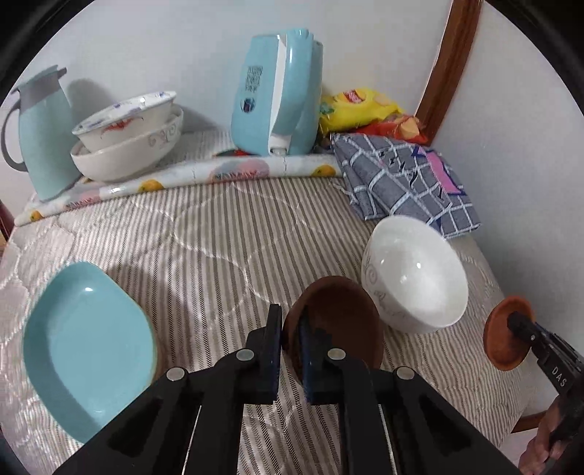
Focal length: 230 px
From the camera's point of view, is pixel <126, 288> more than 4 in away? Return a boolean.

True

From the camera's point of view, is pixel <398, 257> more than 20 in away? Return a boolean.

False

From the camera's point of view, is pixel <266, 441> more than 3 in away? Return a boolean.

True

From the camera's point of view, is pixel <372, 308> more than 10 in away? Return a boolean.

False

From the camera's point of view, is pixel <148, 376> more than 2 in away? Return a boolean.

True

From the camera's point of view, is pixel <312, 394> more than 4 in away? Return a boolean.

False

